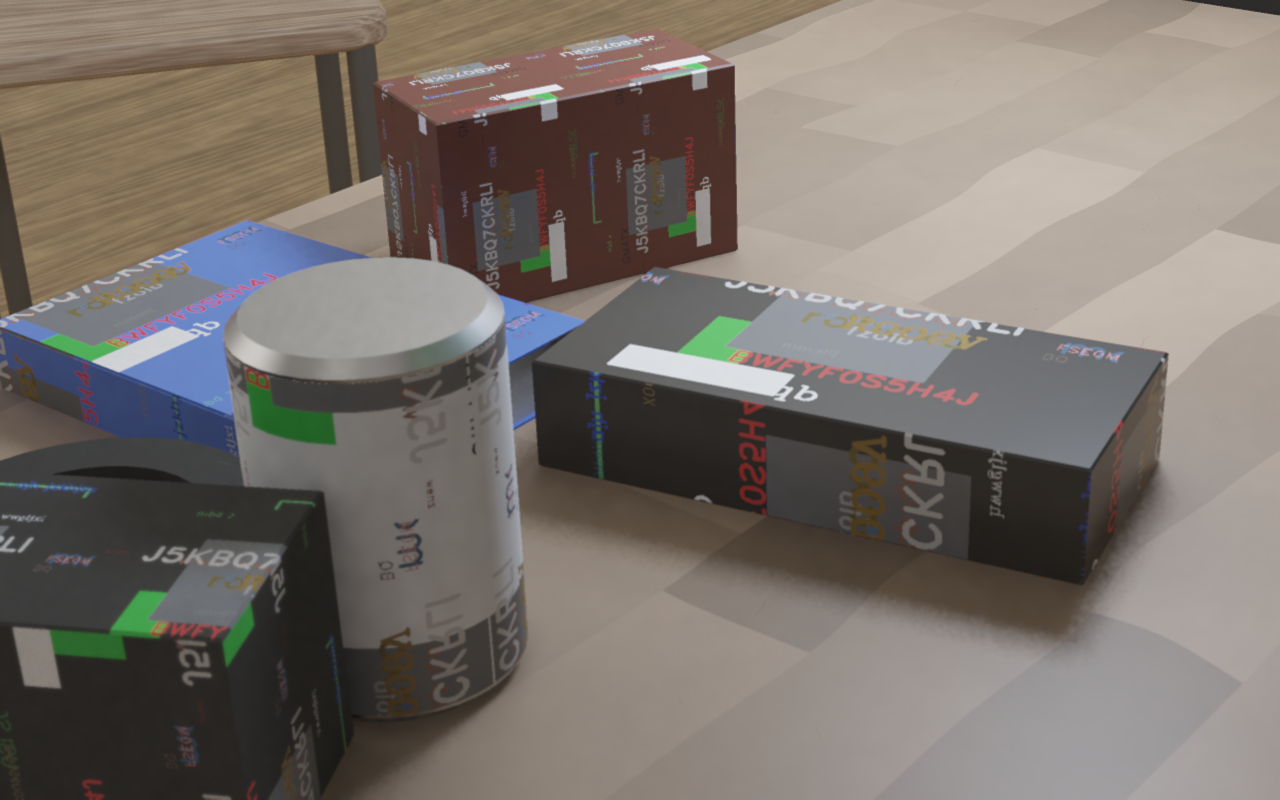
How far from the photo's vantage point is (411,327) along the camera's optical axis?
509 mm

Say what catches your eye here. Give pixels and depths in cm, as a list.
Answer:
- can (394,466): 50.4 cm

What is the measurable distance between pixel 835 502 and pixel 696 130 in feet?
0.772

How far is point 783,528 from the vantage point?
0.629 meters

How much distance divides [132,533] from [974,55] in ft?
2.297

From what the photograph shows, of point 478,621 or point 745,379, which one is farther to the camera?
point 745,379

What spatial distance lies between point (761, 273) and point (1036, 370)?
0.662ft

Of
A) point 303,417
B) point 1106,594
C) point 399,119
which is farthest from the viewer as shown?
point 399,119

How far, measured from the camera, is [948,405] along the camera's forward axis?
61.4cm

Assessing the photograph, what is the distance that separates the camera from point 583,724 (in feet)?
1.766

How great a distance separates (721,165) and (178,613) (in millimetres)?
416

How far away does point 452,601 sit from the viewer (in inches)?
20.78

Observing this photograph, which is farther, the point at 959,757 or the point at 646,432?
the point at 646,432

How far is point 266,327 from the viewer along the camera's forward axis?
513 millimetres

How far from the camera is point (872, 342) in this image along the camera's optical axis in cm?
65.7

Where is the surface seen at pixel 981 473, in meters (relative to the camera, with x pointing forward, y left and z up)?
(0.591, -0.102, -0.022)

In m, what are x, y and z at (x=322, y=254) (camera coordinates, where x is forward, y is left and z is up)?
(0.781, 0.125, 0.057)

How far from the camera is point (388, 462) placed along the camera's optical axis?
19.81 inches
